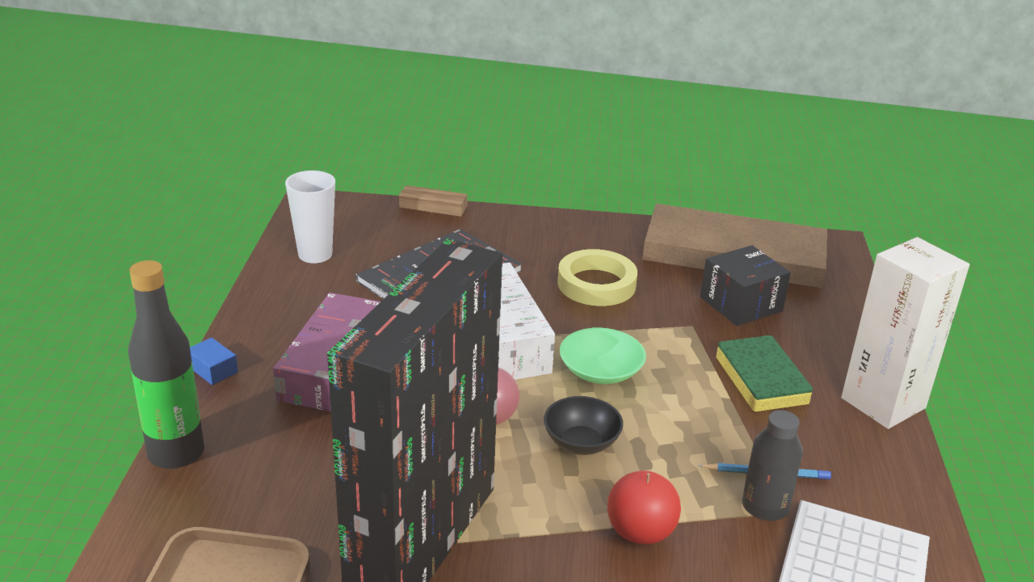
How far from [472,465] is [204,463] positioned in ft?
1.009

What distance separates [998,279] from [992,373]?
455mm

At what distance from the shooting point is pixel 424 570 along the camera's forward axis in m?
1.041

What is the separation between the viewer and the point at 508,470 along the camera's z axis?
1.198m

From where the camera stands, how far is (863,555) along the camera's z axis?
1.092 meters

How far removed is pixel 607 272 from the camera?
1.550 m

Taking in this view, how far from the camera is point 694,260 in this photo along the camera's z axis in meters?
1.563

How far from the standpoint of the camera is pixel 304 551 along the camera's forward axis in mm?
1068

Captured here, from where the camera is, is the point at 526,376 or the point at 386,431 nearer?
the point at 386,431

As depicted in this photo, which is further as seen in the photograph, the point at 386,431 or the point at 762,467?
the point at 762,467

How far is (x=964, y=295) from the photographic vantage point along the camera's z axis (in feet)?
9.413

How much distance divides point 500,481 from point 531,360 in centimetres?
18.8

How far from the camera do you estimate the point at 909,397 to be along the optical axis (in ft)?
4.193

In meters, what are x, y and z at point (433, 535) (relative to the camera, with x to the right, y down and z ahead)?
(-0.078, 0.228, 1.039)

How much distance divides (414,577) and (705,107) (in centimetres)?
304.4

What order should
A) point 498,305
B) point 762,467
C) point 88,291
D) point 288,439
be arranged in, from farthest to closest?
1. point 88,291
2. point 288,439
3. point 762,467
4. point 498,305

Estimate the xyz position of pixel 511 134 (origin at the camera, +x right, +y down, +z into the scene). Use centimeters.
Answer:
(-1.7, -50.3, 358.2)
